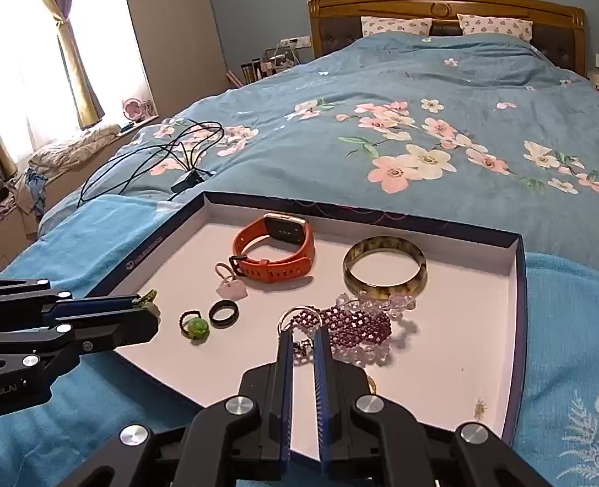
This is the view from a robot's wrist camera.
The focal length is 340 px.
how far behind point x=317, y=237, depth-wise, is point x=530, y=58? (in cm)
88.3 cm.
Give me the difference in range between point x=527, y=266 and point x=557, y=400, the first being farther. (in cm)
8.0 cm.
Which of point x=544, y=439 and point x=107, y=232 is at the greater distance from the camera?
Point x=107, y=232.
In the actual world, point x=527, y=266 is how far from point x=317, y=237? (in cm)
17.7 cm.
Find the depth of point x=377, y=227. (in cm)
26.4 cm.
